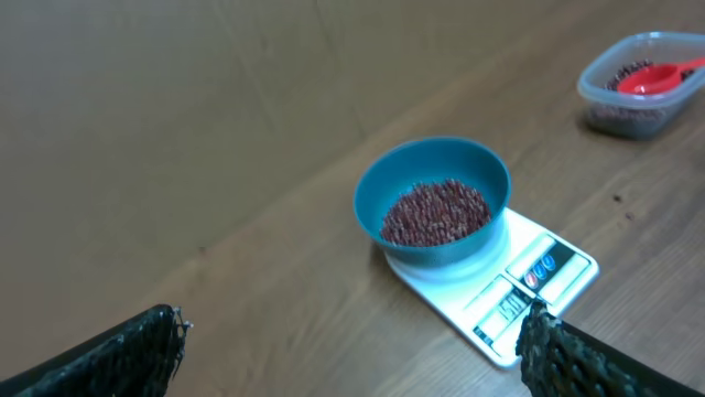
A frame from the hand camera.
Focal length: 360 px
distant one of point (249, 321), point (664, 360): Point (249, 321).
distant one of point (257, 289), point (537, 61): Point (537, 61).
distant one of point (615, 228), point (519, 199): Point (519, 199).
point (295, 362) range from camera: 41 cm.
